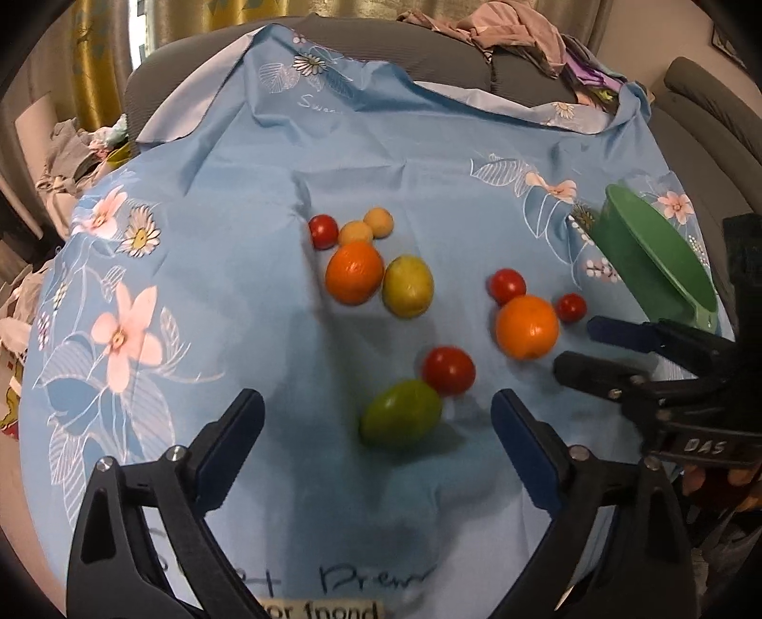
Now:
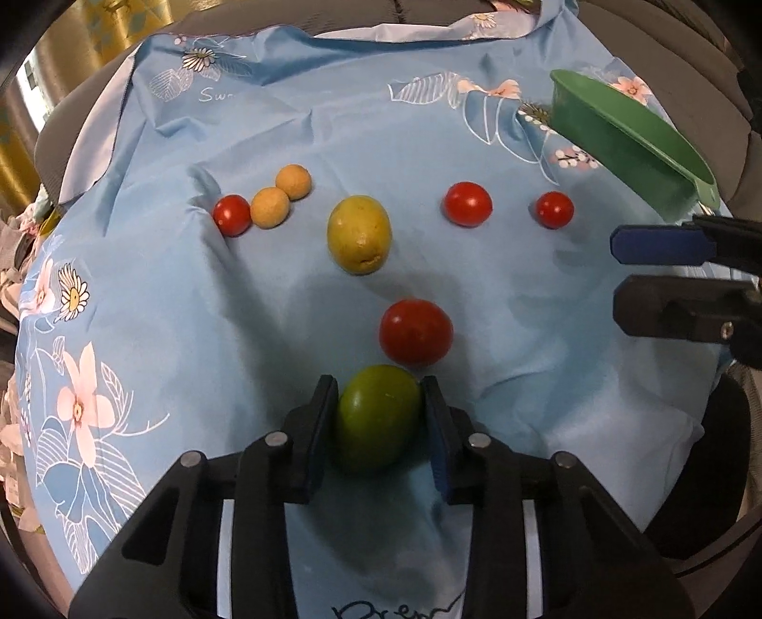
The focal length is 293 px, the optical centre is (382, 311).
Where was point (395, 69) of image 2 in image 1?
[478, 138]
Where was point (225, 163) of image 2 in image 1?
[322, 181]
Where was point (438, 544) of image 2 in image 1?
[432, 518]
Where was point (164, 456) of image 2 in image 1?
[203, 410]
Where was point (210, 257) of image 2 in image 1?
[305, 263]
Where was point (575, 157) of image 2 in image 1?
[601, 270]
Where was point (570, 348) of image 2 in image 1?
[552, 414]
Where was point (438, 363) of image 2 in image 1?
[459, 396]
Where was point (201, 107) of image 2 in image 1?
[299, 111]
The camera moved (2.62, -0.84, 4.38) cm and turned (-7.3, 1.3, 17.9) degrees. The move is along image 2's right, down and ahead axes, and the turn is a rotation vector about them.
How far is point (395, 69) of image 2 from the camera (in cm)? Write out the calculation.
In image 1: (478, 138)
Lens distortion: too large to triangulate
Depth by eye ~ 32.6 cm
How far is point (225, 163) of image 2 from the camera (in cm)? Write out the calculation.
In image 1: (322, 181)
Lens distortion: too large to triangulate
Depth by eye ~ 19.2 cm
